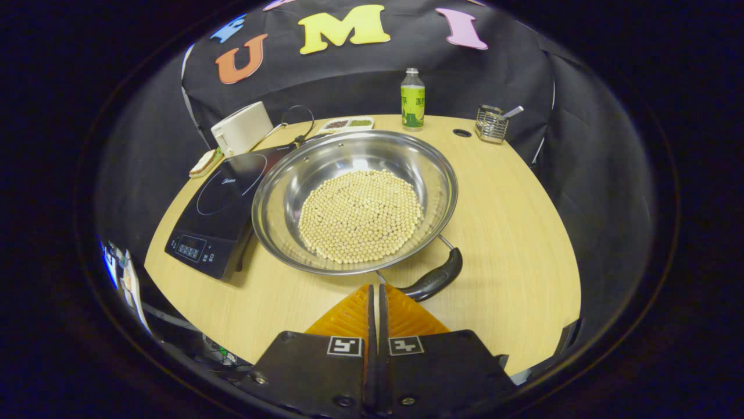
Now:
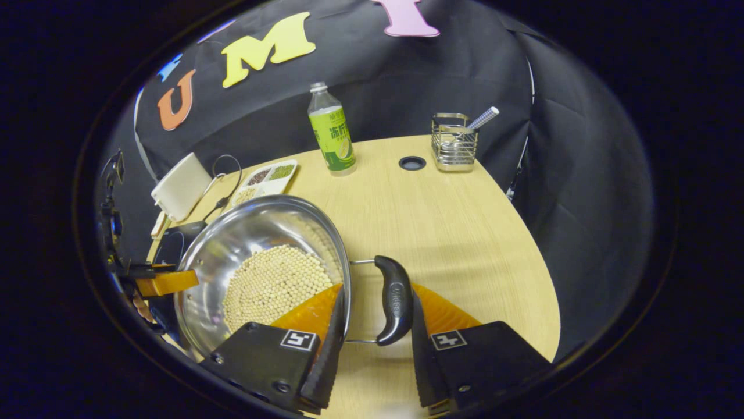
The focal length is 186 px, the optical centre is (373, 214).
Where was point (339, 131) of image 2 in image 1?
[421, 101]
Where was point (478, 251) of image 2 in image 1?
[509, 182]
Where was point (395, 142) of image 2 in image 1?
[447, 119]
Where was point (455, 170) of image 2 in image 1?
[492, 141]
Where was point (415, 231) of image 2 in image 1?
[471, 167]
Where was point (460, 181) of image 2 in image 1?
[496, 149]
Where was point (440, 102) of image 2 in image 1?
[479, 98]
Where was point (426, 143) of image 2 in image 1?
[470, 123]
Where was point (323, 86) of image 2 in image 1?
[415, 71]
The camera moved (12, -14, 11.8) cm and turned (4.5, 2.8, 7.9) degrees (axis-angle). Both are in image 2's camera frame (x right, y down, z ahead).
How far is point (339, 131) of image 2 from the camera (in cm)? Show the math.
Same point in image 1: (421, 101)
Lens distortion: too large to triangulate
Estimated depth: about 30.0 cm
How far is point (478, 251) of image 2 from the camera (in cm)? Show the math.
Same point in image 1: (509, 182)
Lens distortion: too large to triangulate
Estimated depth: about 21.0 cm
